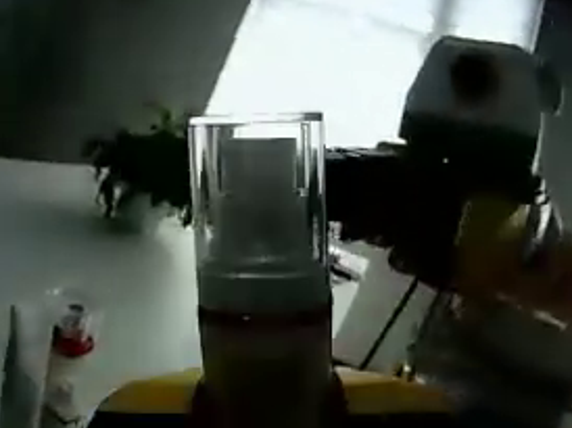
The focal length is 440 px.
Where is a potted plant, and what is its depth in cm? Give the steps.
Position in the image: (140, 170)
Edge pixels: (135, 131), (140, 227)
Span in the image = sqrt((140 - 135)^2 + (227 - 131)^2) = 96 px
Real span ≈ 25.5 cm
Distance from the camera = focal length * real span / span in the image = 440 * 25.5 / 96 = 116.9 cm
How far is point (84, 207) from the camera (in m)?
1.206
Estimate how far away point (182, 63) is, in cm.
279.8
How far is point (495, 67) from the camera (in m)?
0.201
